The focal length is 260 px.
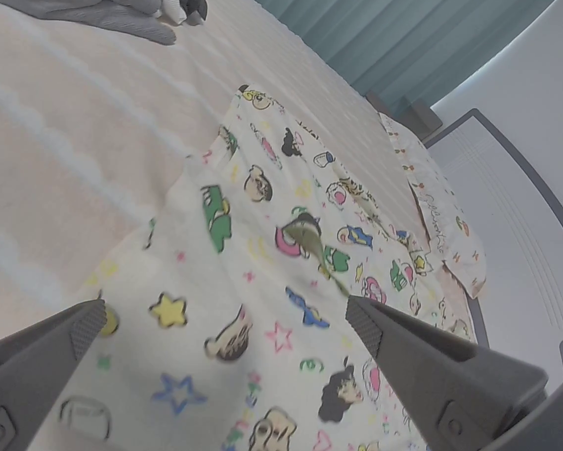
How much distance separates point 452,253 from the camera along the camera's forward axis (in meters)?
0.660

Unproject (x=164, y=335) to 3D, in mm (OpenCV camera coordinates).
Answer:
(-62, 64, 131)

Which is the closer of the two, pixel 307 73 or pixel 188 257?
pixel 188 257

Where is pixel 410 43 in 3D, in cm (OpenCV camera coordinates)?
(80.3, -99.2, 121.0)

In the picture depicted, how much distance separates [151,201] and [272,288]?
11.5 cm

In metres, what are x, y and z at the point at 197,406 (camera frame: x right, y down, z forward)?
(-0.041, 0.102, 0.125)

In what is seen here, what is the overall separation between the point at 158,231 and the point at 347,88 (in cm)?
111.3

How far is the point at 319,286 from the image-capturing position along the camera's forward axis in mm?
239

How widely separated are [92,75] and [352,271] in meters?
0.329

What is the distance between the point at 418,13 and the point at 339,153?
1.334 m

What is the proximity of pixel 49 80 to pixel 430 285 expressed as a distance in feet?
1.983

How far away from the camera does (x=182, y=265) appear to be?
0.527 feet

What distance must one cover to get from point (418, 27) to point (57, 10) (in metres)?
1.680

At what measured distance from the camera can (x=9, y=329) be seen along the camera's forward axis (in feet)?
0.247

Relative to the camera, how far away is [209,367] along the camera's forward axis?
142 mm

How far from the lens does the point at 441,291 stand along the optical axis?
17.87 inches

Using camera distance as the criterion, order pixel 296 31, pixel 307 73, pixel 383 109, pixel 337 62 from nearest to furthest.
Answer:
1. pixel 307 73
2. pixel 296 31
3. pixel 337 62
4. pixel 383 109

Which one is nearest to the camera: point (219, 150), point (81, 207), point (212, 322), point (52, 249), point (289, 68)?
point (52, 249)

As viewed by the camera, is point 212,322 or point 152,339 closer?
point 152,339

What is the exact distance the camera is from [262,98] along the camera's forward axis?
0.326 meters

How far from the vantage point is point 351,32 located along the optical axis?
1174mm

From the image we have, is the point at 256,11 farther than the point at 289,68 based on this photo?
Yes

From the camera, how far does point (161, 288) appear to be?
14.3 centimetres
